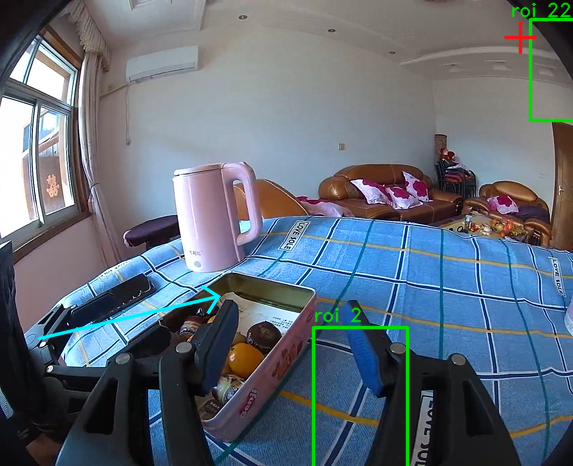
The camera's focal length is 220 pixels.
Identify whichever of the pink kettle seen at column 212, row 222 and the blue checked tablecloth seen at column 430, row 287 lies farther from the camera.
the pink kettle
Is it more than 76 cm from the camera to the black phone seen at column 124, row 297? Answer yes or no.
no
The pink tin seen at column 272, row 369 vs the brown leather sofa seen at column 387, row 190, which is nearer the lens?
the pink tin
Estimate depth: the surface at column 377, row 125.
270.3 cm
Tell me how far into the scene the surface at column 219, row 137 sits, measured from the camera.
203.2 cm
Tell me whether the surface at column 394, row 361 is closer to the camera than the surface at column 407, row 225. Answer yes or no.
yes
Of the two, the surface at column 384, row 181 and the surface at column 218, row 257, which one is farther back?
the surface at column 384, row 181
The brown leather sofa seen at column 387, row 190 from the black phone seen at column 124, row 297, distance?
259.5 cm
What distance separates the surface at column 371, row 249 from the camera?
39.5 cm
